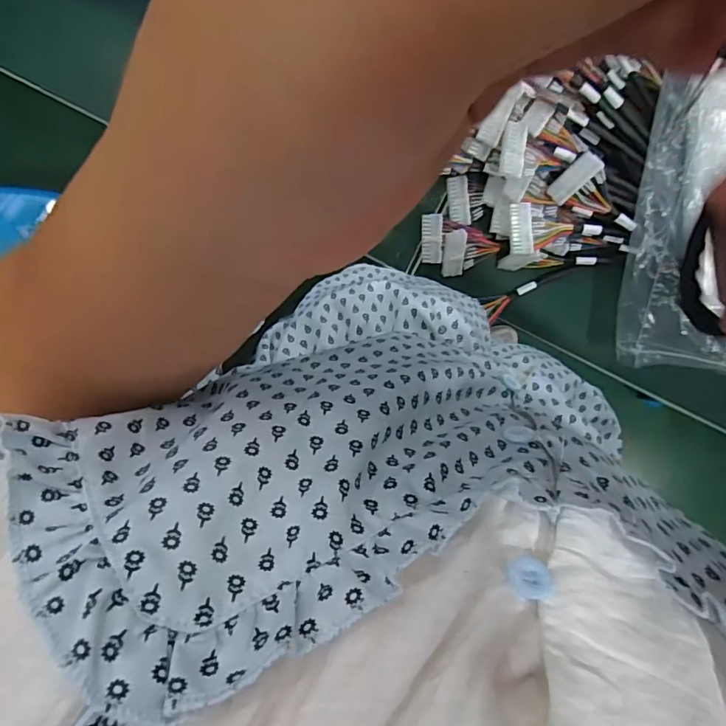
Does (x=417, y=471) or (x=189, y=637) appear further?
(x=417, y=471)

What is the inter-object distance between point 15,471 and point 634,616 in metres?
0.18

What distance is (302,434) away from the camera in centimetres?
17.0

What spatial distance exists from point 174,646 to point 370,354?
0.479 ft

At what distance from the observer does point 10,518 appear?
139 millimetres

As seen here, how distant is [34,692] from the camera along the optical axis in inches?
4.37

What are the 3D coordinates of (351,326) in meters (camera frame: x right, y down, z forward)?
(-0.008, -0.025, 0.351)

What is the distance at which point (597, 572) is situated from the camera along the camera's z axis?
0.506 feet

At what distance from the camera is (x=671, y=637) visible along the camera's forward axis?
0.15 meters

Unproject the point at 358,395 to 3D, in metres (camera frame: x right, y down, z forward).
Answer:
(-0.002, 0.012, 0.191)

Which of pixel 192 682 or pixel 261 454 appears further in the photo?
pixel 261 454

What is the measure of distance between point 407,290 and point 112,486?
24.1cm

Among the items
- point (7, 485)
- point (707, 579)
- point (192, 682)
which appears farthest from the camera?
point (707, 579)

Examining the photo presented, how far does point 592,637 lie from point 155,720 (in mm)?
113

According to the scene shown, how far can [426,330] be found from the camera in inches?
13.55

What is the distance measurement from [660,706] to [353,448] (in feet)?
0.35

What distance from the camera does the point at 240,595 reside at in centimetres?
13.5

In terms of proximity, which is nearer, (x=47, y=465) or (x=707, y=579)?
(x=47, y=465)

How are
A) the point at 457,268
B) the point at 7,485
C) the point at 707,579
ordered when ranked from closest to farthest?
1. the point at 7,485
2. the point at 707,579
3. the point at 457,268

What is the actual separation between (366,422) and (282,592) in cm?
6.3

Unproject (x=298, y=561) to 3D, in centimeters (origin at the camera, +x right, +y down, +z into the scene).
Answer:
(-1.8, 5.5, 14.2)

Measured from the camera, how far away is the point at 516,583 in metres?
0.15

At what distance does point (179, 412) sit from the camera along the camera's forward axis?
0.648ft
